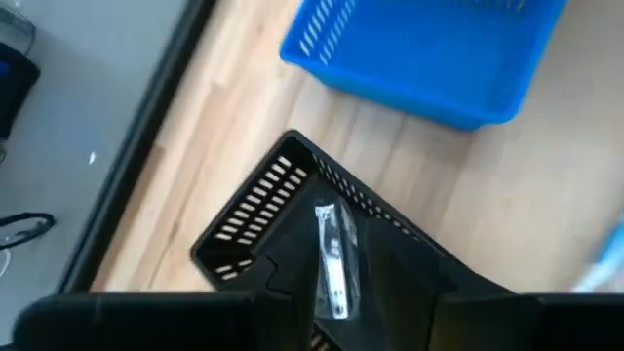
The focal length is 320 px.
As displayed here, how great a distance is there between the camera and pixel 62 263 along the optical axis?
0.962 ft

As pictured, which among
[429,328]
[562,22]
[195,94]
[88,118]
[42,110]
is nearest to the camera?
[429,328]

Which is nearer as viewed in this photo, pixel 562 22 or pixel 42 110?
pixel 562 22

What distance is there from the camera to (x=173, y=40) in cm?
30.8

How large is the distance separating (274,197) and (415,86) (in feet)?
0.446

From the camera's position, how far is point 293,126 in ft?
0.877

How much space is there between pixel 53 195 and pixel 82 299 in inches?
77.91

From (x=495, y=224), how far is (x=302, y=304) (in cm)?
18.0

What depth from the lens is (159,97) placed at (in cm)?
30.4

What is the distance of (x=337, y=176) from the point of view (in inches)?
8.13

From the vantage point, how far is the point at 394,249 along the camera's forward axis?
7.8cm

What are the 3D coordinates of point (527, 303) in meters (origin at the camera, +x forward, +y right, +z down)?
(0.036, 0.024, 0.014)

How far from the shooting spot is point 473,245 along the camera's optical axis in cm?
20.8

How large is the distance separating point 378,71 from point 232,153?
0.466 feet

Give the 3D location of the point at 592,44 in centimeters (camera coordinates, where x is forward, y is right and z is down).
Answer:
(21.0, 18.6, -9.0)

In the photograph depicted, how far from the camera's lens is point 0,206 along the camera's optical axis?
1654mm

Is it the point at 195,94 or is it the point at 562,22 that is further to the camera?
the point at 195,94

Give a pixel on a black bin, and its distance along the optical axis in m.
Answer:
(243, 211), 0.221 m
